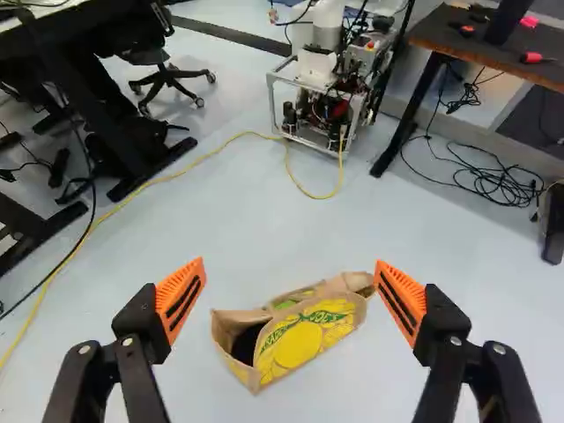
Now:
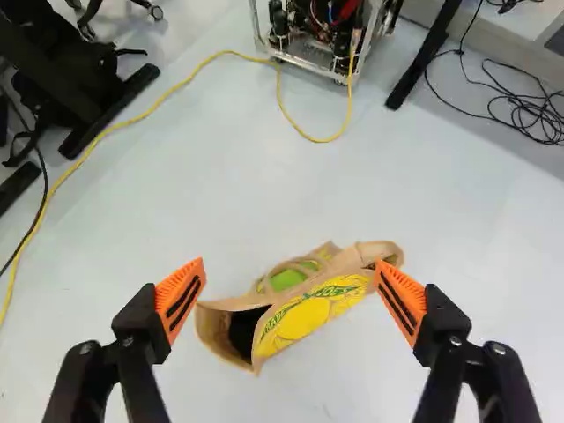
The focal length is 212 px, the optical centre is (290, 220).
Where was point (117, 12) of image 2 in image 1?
[169, 99]
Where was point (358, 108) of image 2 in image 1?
[348, 175]
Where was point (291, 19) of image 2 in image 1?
[298, 114]
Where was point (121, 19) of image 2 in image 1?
[171, 104]
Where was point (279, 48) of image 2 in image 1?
[289, 132]
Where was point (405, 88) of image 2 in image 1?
[385, 162]
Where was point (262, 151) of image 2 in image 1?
[271, 203]
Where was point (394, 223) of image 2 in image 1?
hidden
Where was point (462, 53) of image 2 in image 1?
[429, 137]
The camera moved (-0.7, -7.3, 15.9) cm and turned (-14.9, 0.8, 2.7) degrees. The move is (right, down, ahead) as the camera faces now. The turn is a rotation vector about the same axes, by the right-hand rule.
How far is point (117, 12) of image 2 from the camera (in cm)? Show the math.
Match in image 1: (169, 99)
Lens distortion: too large to triangulate
Estimated depth ≈ 120.2 cm
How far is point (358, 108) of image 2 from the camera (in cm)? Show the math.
Match in image 1: (348, 175)
Lens distortion: small
Corrected for the turn = (348, 175) rotated by (14.9, -0.8, -2.7) degrees = (347, 110)
Disparity in x = 347 - 358 = -11 px
Pixels from centre = 347 - 290 = 57 px
Depth = (focal length · move right - pixels from centre · move ahead) / disparity = (212 · (-0.7) - 57 · 15.9) / (-11) = (-148.4 - 906.3) / (-11) = -1054.7 / (-11) = 95.9 cm
